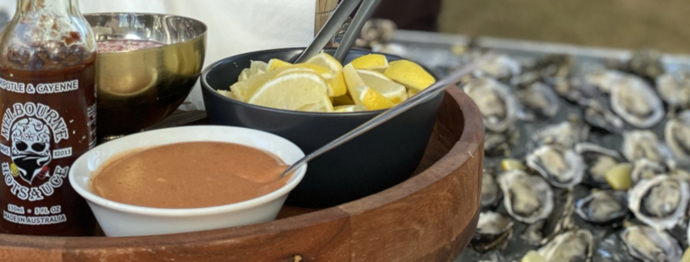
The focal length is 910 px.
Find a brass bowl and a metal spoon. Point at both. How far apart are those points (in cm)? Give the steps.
Brass bowl: at (145, 69), depth ≈ 53.7 cm
Metal spoon: at (392, 111), depth ≈ 47.6 cm
Gap across the image ≈ 14.4 cm
Depth gap = 53.7 - 47.6 = 6.1 cm
Total distance = √(gap across the image² + depth gap²) = √(14.4² + 6.1²) = 15.6 cm
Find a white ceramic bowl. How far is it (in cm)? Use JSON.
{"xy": [183, 217], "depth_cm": 43.3}
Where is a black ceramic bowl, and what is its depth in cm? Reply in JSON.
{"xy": [319, 128], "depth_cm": 51.1}
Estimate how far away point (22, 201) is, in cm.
48.2
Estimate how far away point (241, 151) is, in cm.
50.4
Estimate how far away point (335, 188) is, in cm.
52.8
